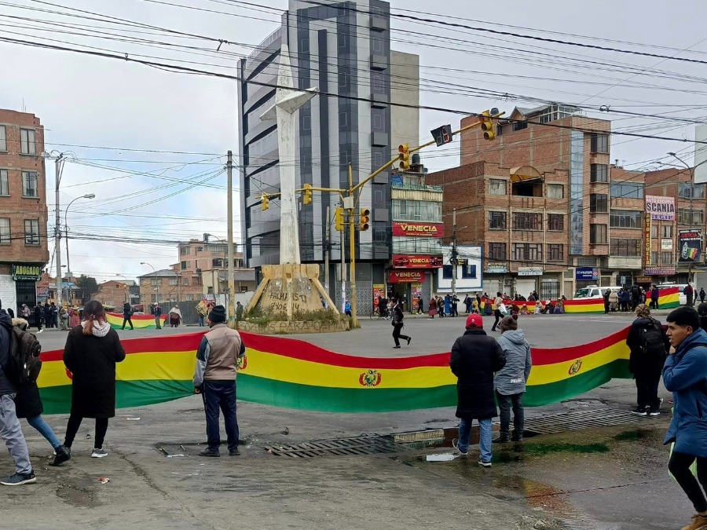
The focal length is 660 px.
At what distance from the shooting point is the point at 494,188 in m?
59.9

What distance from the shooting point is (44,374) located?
25.5 feet

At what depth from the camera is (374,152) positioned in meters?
57.6

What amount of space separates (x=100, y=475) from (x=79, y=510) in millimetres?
1184

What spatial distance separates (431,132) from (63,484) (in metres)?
13.5

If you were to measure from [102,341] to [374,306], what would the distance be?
44499 millimetres

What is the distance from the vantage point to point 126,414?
33.2 ft

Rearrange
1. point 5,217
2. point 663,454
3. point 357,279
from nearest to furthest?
point 663,454
point 5,217
point 357,279

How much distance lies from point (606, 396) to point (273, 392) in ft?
22.2

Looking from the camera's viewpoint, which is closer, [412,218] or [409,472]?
[409,472]

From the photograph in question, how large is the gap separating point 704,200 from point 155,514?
78.4 m

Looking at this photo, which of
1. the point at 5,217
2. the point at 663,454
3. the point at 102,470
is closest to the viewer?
the point at 102,470

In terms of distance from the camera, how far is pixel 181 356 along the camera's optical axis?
28.2ft

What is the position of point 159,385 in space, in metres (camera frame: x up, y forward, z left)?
(-1.55, 8.50, 2.51)

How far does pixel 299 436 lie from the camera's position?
29.9 feet

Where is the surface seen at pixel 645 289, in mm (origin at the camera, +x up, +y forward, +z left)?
(-2307, 63764, -27650)

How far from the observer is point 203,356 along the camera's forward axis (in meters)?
7.37

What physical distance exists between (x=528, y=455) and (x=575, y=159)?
60.1 metres

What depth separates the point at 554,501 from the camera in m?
6.18

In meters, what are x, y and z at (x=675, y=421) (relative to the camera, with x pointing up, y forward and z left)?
(-1.19, 5.13, -2.45)

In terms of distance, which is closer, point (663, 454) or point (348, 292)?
point (663, 454)

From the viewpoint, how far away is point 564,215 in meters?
63.3

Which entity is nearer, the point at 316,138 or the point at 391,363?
the point at 391,363
